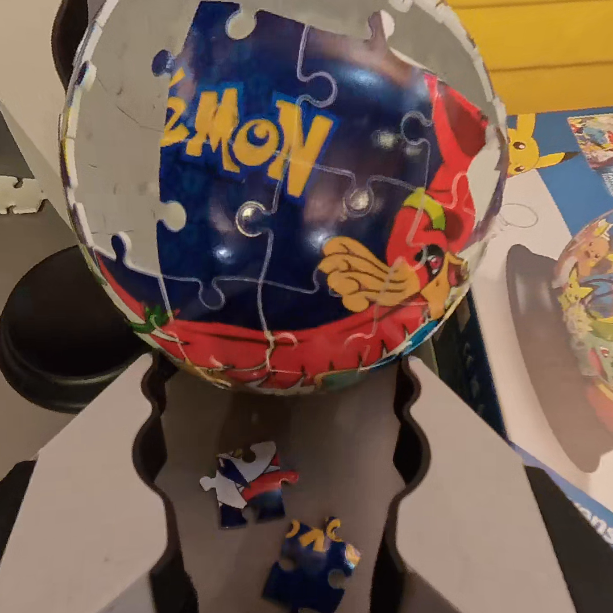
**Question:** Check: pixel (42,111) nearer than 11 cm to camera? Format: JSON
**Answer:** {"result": false}

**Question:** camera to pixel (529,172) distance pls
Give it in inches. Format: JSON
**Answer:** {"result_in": 7.8}

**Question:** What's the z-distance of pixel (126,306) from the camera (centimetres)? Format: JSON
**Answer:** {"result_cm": 12.2}

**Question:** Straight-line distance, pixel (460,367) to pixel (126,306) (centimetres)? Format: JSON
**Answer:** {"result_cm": 11.9}

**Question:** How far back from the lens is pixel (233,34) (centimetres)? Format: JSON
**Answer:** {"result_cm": 10.3}

